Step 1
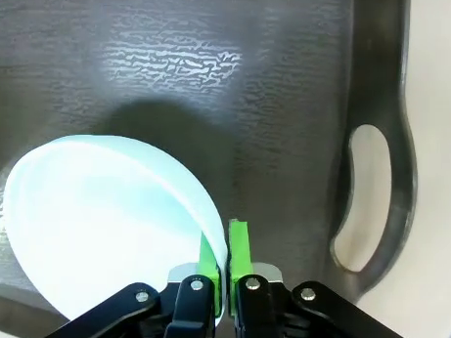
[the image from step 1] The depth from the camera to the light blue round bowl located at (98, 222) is 16.1 cm.
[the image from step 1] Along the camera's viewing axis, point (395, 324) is 23.5 cm out.
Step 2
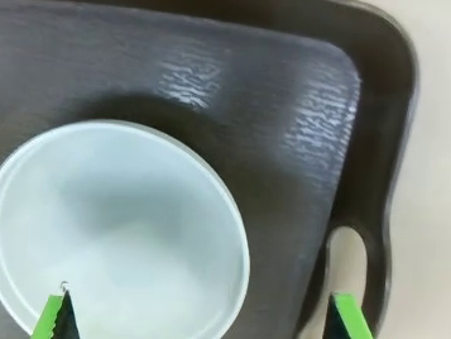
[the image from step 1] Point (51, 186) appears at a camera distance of 14.9 cm.
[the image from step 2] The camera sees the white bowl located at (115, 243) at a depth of 22.7 cm.
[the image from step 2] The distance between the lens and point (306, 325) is 24.6 cm.
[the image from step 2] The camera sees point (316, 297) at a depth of 24.0 cm.
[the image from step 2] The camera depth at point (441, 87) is 21.2 cm.
